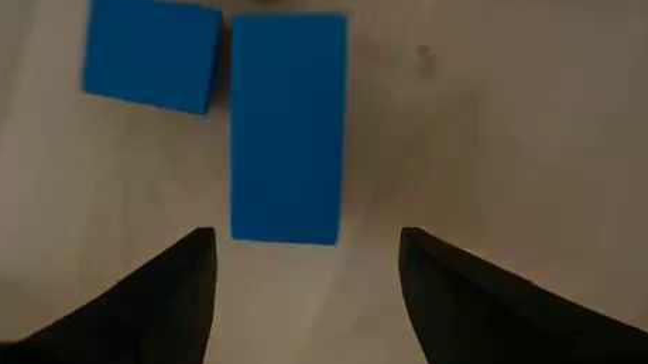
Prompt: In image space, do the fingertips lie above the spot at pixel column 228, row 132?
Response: no

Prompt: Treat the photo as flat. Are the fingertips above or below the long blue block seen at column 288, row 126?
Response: below

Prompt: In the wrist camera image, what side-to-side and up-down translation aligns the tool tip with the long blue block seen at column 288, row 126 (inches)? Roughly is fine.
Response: 0 left, 1 up

